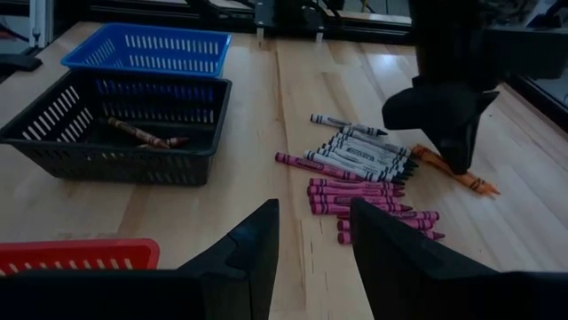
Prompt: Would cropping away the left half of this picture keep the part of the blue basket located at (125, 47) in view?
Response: No

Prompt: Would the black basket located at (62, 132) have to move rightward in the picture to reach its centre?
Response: Yes

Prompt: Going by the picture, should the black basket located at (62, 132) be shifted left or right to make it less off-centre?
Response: Right

